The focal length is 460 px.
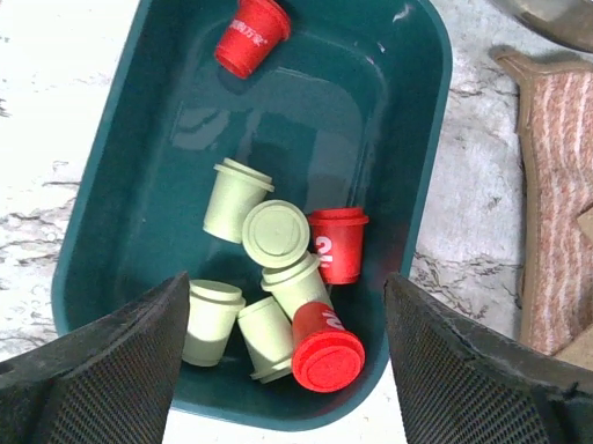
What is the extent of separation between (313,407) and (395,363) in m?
0.113

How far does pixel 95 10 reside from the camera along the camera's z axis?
0.286 metres

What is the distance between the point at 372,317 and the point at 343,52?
172 millimetres

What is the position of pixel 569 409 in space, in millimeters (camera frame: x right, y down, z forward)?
(30, 21, 50)

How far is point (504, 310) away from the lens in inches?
12.09

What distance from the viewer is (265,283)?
0.259 m

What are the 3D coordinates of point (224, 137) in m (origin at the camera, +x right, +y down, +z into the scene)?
(-0.045, -0.053, 0.286)

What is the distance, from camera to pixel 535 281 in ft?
0.985

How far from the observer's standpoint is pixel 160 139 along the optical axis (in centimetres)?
27.6

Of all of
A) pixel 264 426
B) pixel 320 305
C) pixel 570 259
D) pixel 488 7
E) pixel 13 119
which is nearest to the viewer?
pixel 264 426

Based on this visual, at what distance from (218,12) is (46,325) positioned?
216 mm

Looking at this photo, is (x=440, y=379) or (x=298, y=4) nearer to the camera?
(x=440, y=379)

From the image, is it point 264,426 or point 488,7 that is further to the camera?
point 488,7

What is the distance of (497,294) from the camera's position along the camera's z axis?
12.11 inches

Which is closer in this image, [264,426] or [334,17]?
[264,426]

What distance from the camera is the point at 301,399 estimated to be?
0.240m

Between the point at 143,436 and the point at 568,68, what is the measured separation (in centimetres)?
34.4

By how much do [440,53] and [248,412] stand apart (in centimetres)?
20.9

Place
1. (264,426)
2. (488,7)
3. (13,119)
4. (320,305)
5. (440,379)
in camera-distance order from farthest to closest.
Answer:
(488,7), (13,119), (320,305), (264,426), (440,379)

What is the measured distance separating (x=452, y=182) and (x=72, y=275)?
0.239m

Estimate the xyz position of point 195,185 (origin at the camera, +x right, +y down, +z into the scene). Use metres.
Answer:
(-0.062, -0.022, 0.281)

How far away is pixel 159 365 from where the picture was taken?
4.43 inches

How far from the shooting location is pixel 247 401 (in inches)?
8.94
